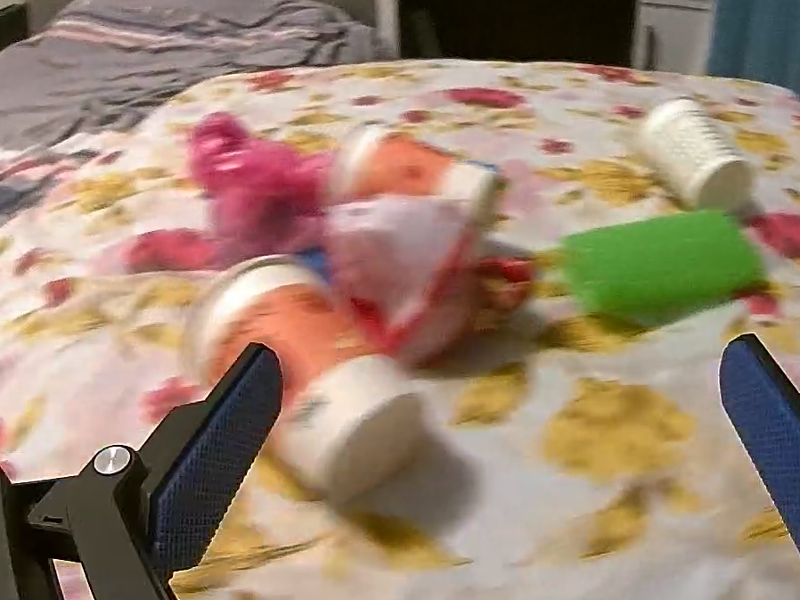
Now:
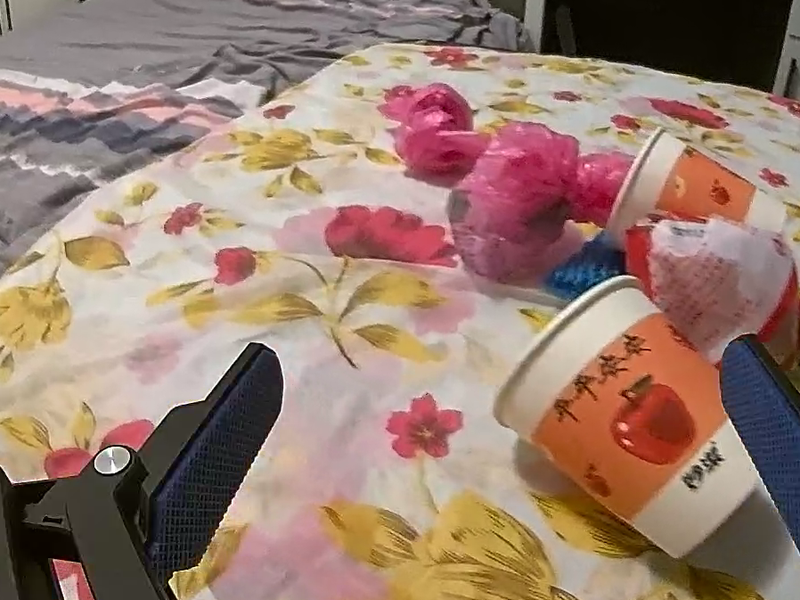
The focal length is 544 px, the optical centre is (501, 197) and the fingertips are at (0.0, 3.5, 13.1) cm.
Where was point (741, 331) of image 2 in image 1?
[410, 293]
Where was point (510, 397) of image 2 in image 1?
[195, 365]
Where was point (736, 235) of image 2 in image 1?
[400, 209]
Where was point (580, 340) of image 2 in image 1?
[223, 311]
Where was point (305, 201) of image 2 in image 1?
[118, 233]
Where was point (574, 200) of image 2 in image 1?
[291, 197]
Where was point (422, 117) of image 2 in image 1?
[202, 144]
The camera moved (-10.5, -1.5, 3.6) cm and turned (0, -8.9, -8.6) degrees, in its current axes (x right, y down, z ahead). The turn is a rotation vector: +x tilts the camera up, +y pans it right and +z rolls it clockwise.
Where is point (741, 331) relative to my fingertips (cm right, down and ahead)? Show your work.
Match in image 1: (410, 293)
Lens distortion: too large to triangulate
Estimated depth ~ 19.9 cm
Right of the camera ~ 9.7 cm
Down from the camera ~ 5.4 cm
From the fingertips = (right, down, depth) - fingertips = (9.7, 5.4, 19.9) - (0.0, 3.5, 13.1) = (9.7, 1.9, 6.8) cm
Is that point where the fingertips would close? no
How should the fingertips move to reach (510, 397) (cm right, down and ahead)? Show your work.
Match in image 1: (195, 365)
Lens distortion: too large to triangulate
Estimated depth ~ 16.4 cm
Right of the camera ~ 0.3 cm
Down from the camera ~ 6.3 cm
From the fingertips = (right, down, depth) - fingertips = (0.3, 6.3, 16.4) - (0.0, 3.5, 13.1) = (0.3, 2.8, 3.3) cm
Is that point where the fingertips would close? no
